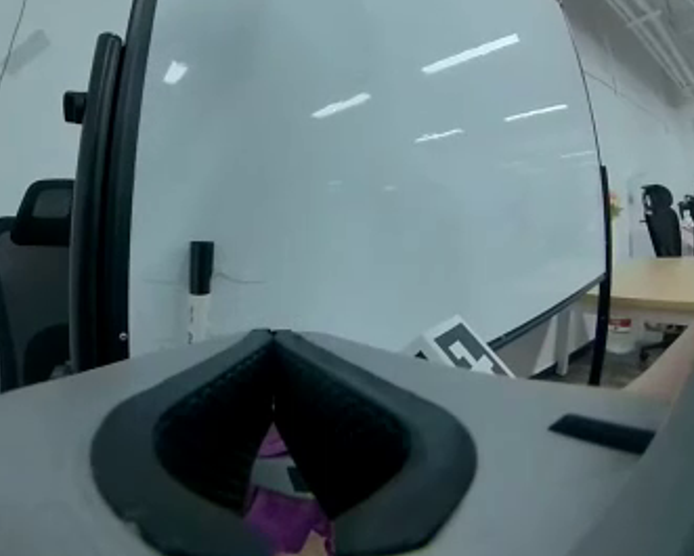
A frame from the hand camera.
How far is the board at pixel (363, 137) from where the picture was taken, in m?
0.301 metres.

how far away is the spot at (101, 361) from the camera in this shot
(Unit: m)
0.190 metres.

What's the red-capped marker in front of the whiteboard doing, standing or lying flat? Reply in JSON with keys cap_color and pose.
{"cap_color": "black, not red", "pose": "standing upright"}

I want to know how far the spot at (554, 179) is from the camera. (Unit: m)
0.608 metres.

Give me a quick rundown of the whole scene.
Wrist-style view over a grey surface with dark gripper fingers in the foreground and something purple visible between them. A big glossy whiteboard with ceiling light reflections fills most of the background, with a marker and a tilted black-and-white printed tag in front of it. It looks like an office, with dark chairs on both sides and a light wood-look table at right.

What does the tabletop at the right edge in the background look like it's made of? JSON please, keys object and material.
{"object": "background tabletop", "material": "light wood or wood-look laminate"}

